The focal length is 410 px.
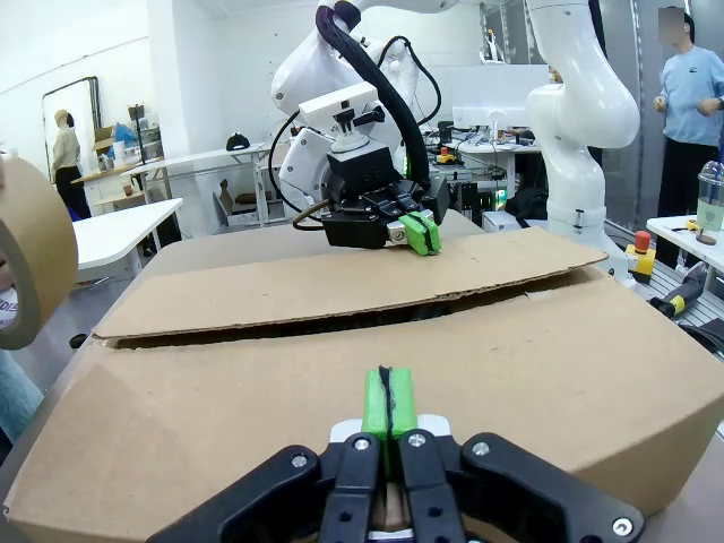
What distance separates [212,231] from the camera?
13.197ft

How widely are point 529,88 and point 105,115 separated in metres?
5.28

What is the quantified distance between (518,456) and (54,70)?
6550 mm

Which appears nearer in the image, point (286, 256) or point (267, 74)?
point (286, 256)

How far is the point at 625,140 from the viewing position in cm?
52.4

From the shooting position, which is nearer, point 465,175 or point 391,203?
point 391,203

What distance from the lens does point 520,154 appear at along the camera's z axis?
243.6cm

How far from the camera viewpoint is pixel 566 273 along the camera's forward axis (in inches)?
10.86

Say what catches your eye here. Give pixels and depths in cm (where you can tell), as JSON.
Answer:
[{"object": "roll", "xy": [27, 266]}, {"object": "box", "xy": [338, 372], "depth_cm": 18.4}]

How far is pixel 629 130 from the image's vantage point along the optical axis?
0.51 metres

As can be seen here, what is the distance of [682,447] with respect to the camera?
138mm

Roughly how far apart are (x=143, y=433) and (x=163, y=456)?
0.02 m

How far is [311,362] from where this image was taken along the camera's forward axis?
193 millimetres

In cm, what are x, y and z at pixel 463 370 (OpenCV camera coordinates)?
(4.6, 4.2, 17.6)

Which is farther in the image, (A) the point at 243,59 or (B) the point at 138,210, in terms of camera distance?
(A) the point at 243,59

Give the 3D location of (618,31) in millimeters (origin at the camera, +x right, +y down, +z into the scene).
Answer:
(2262, -2148, 2589)

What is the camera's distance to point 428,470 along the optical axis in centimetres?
9.0

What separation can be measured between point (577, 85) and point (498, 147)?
168.5cm
